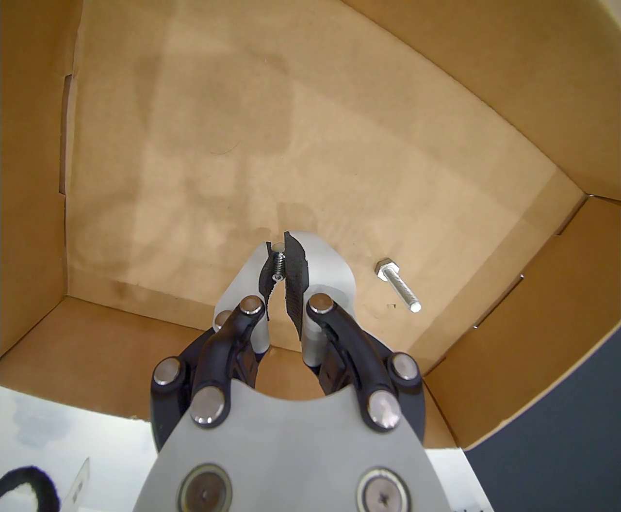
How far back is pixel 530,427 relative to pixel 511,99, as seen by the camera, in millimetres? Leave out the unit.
396

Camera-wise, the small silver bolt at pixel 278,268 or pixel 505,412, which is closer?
small silver bolt at pixel 278,268

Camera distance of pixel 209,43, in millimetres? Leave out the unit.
96

